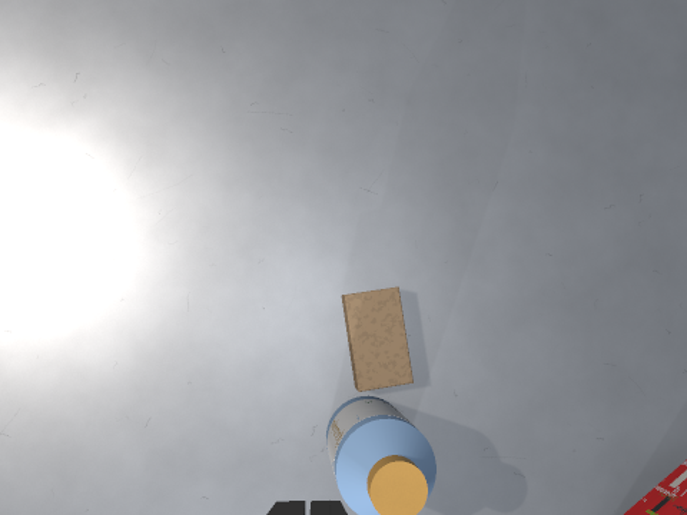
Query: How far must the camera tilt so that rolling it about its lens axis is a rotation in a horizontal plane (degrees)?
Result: 7
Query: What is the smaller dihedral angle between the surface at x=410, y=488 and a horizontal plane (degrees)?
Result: 0
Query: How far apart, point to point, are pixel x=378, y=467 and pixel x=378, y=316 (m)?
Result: 0.12
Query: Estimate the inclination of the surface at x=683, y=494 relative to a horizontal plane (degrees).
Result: 90
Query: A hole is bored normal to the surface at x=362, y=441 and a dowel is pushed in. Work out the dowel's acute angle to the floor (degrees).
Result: 33
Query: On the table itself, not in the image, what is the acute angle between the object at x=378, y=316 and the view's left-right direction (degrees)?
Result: 82
